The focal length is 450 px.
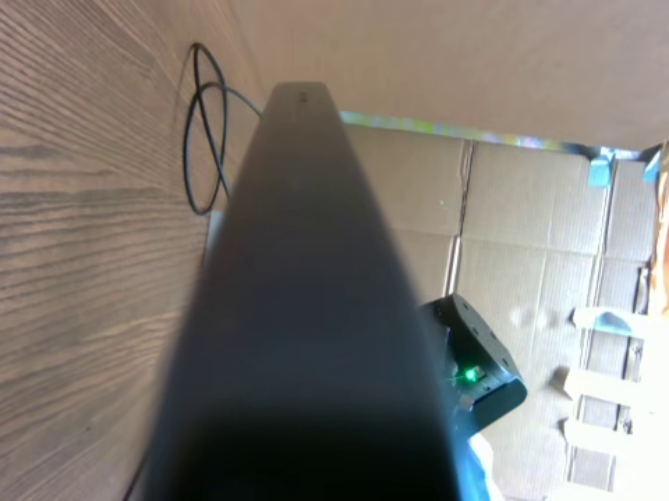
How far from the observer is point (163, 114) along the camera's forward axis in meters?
0.388

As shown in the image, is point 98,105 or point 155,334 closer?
point 98,105

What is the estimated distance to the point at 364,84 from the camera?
0.788 metres

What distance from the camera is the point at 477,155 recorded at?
1.033m

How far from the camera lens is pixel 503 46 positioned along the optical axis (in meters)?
0.612

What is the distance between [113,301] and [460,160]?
0.863 meters

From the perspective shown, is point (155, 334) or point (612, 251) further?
point (612, 251)

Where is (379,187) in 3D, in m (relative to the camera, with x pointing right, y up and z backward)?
(0.100, 0.143, -1.038)

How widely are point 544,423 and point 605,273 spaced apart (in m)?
0.359

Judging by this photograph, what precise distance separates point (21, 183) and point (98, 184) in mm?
77

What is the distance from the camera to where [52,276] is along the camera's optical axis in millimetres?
256

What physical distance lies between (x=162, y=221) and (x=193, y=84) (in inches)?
5.77

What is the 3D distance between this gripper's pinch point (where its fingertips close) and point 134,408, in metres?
0.379

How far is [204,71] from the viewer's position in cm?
47.8

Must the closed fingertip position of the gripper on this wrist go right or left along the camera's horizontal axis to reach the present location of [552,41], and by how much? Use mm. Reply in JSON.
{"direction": "right", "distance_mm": 282}

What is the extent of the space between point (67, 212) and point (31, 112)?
6.5cm

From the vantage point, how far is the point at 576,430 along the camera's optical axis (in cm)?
103.8

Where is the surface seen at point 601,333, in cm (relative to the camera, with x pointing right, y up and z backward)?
(58.2, -18.2, -103.1)

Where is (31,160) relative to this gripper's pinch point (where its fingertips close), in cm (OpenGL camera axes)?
(-15.0, 8.1, -12.9)

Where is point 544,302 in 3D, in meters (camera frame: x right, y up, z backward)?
(0.461, -0.116, -1.035)

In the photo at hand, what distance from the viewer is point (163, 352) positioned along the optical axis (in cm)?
46.9

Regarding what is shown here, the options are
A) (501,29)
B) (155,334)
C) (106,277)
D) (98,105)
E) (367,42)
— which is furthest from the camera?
(367,42)

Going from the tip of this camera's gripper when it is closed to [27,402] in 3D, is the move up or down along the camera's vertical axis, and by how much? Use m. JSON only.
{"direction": "down", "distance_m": 0.054}

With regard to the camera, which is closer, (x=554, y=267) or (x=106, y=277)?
(x=106, y=277)

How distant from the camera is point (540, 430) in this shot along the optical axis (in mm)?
1041

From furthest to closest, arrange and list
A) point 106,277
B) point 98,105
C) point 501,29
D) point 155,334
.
point 501,29, point 155,334, point 106,277, point 98,105

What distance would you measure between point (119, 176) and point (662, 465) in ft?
4.087
